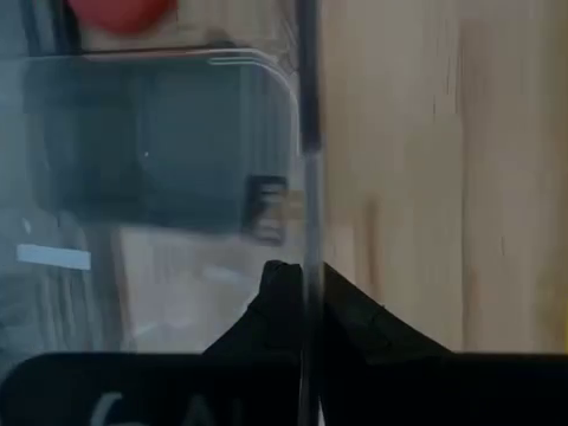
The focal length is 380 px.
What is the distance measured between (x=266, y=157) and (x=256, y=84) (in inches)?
2.68

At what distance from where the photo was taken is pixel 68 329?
0.424m

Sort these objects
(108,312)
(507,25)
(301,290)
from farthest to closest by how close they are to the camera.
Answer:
1. (108,312)
2. (507,25)
3. (301,290)

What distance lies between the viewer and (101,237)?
39.9 cm

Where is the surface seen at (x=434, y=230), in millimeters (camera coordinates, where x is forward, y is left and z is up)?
(340, -132, -15)

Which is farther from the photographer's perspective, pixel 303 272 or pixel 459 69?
pixel 459 69

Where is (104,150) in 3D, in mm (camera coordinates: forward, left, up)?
(380, 181, 63)

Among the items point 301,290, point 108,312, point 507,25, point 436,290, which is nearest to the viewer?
point 301,290

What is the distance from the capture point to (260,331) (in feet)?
0.215

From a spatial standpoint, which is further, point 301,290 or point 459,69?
point 459,69

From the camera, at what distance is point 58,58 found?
0.382 meters

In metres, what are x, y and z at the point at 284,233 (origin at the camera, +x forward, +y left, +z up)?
(0.363, 0.000, -0.020)

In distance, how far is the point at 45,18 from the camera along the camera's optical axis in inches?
15.26

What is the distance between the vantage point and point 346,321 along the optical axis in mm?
70

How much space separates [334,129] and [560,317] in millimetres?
249

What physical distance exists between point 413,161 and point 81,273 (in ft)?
1.183

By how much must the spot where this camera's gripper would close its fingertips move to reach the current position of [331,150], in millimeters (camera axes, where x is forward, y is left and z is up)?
(245, -37, 77)

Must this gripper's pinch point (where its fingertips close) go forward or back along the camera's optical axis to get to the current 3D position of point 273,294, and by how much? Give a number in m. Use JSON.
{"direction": "back", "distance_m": 0.027}

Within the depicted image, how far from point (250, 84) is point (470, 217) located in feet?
0.746

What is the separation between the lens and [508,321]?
33.4cm

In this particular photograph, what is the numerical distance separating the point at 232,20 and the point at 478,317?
1.163 ft

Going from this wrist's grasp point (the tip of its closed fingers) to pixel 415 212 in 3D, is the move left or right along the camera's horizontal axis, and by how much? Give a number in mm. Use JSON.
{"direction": "right", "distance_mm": 109}

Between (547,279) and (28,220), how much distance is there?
505 millimetres

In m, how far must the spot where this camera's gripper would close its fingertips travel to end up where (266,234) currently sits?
0.258

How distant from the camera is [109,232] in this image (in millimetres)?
396

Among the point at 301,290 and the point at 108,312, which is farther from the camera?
the point at 108,312

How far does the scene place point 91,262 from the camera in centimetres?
40.7
